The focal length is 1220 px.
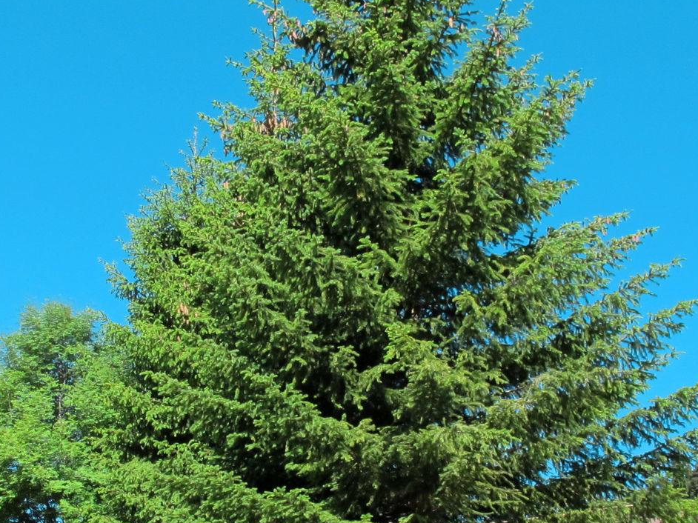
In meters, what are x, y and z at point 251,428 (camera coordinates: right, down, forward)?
(-1.41, 2.41, 17.48)

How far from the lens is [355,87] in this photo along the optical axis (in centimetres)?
1864

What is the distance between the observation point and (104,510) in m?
24.0

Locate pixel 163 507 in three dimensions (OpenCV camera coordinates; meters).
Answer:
(-2.89, 3.82, 18.72)

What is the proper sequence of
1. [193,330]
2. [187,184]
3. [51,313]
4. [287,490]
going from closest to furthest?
[287,490], [193,330], [187,184], [51,313]

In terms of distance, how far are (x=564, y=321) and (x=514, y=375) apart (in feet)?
3.37

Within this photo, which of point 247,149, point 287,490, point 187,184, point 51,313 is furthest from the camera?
point 51,313

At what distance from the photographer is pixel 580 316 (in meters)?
17.0

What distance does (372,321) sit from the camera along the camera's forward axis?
54.5 feet

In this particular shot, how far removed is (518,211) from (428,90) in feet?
7.95

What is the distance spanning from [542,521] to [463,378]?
7.98 ft

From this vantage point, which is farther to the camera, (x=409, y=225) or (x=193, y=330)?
(x=193, y=330)

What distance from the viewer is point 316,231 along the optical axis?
18384 millimetres

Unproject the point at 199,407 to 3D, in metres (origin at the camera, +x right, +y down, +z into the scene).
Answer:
(-2.12, 2.08, 17.21)

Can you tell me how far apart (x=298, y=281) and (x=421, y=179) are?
322 centimetres

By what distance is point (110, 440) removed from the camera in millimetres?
23995

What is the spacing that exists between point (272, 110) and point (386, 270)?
5.57m

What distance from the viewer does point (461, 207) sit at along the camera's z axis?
1667cm

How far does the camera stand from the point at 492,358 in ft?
54.8

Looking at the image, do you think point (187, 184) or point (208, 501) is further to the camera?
point (187, 184)

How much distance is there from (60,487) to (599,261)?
1402cm

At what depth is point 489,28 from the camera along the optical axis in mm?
18297

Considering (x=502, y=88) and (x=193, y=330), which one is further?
(x=193, y=330)
